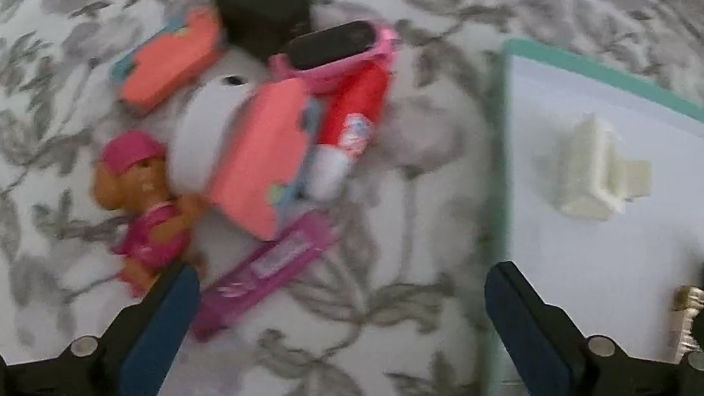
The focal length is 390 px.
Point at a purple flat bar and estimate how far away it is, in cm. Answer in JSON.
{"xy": [264, 273], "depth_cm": 16.1}
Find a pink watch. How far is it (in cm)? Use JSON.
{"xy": [334, 47], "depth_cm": 17.0}
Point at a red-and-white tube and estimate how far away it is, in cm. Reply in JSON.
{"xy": [351, 124], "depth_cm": 18.1}
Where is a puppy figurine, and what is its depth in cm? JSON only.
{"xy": [143, 206], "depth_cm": 15.3}
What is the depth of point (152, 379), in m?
0.074
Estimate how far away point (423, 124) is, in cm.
20.6
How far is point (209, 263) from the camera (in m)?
0.170
